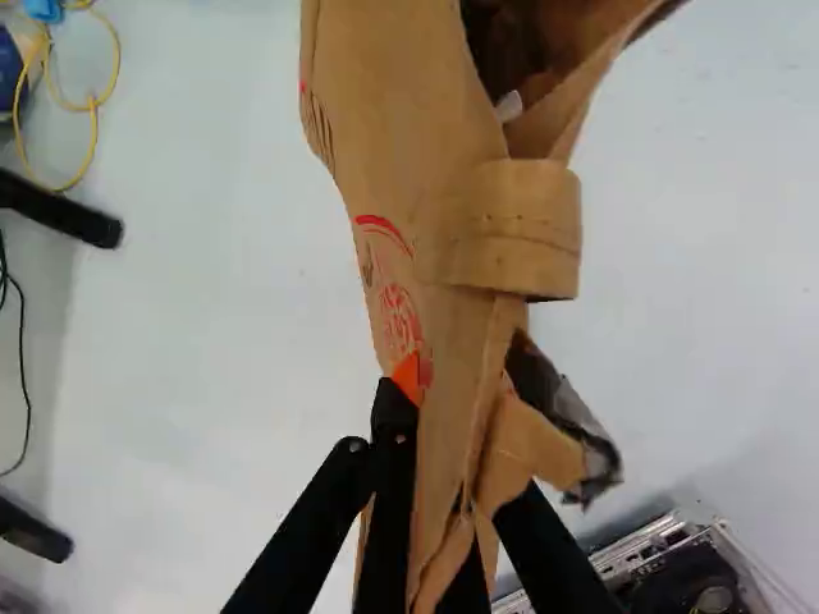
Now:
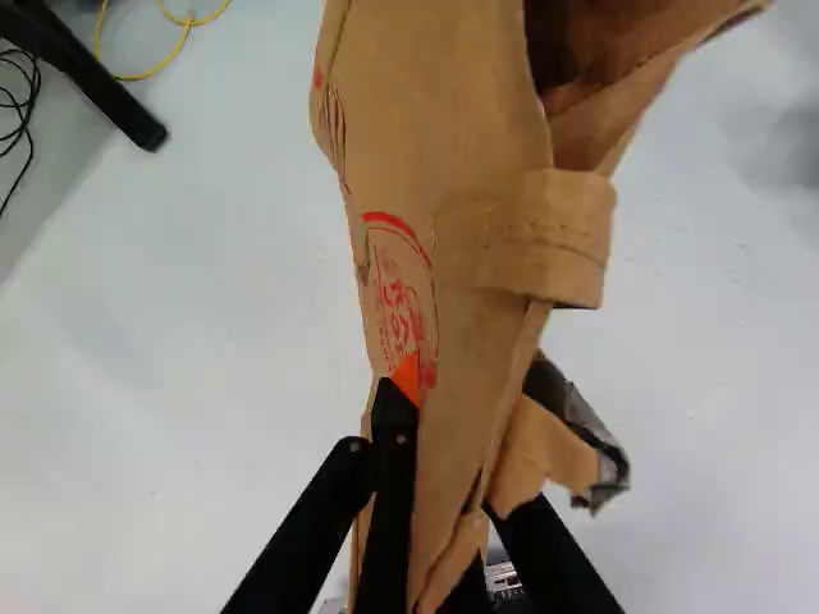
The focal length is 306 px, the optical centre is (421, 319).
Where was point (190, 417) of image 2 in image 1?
[257, 486]
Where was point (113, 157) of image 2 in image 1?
[87, 269]
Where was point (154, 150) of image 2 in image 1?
[117, 246]
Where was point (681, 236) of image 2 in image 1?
[714, 80]
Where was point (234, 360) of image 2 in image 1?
[274, 417]
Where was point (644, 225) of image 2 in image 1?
[663, 87]
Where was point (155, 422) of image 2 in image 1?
[230, 501]
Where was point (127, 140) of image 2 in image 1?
[91, 247]
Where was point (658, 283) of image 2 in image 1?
[707, 150]
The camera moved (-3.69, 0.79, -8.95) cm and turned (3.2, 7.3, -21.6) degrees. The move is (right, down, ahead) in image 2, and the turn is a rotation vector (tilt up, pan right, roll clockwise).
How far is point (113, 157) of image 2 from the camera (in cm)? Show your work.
In image 1: (87, 269)
Lens distortion: too large to triangulate
Estimated depth ≈ 66.3 cm
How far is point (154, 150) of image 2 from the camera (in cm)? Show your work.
In image 1: (117, 246)
Lens distortion: small
Corrected for the turn = (117, 246) rotated by (-3.2, -7.3, 21.6) degrees = (92, 128)
Shift in x = 92 − 154 = -62 px
Pixels from centre = 92 − 421 = -329 px
Depth = (focal length × move right − pixels from centre × move ahead) ÷ shift = (306 × (-3.69) − (-329) × (-8.95)) ÷ (-62) = (-1129.14 − 2944.55) ÷ (-62) = -4073.69 ÷ (-62) = 65.7 cm
